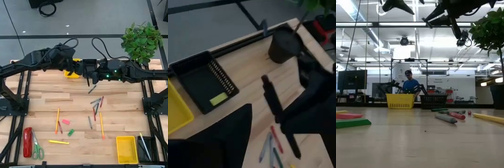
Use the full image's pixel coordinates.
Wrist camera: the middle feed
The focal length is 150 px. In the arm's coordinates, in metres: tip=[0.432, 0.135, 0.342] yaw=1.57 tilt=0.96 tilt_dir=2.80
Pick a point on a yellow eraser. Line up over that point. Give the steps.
Yellow eraser: pixel (219, 99)
Spot straight below the gripper: (217, 156)
Error right in the picture: about -0.023 m
Error up in the picture: about 0.147 m
Picture right, in the arm's axes = (cos(yaw), sin(yaw)) = (cos(1.57), sin(1.57)) = (0.001, 1.000)
Picture up, in the arm's axes = (-sin(yaw), cos(yaw)) = (-1.000, 0.001)
Move = error right * picture right + error up * picture up = -0.023 * (0.001, 1.000) + 0.147 * (-1.000, 0.001) = (-0.147, -0.023) m
New position = tip + move = (0.432, 0.135) + (-0.147, -0.023) = (0.285, 0.112) m
Distance to move = sqrt((-0.147)^2 + (-0.023)^2) = 0.149 m
Lined up already (within 0.02 m)? 0.149 >= 0.02, so no
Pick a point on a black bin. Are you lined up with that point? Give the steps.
Black bin: pixel (199, 75)
Spot straight below the gripper: (217, 156)
Error right in the picture: about -0.090 m
Error up in the picture: about 0.212 m
Picture right, in the arm's axes = (cos(yaw), sin(yaw)) = (cos(1.57), sin(1.57)) = (0.001, 1.000)
Picture up, in the arm's axes = (-sin(yaw), cos(yaw)) = (-1.000, 0.001)
Move = error right * picture right + error up * picture up = -0.090 * (0.001, 1.000) + 0.212 * (-1.000, 0.001) = (-0.212, -0.090) m
New position = tip + move = (0.432, 0.135) + (-0.212, -0.090) = (0.220, 0.045) m
Distance to move = sqrt((-0.212)^2 + (-0.090)^2) = 0.230 m
Lined up (within 0.02 m)? 0.230 >= 0.02, so no
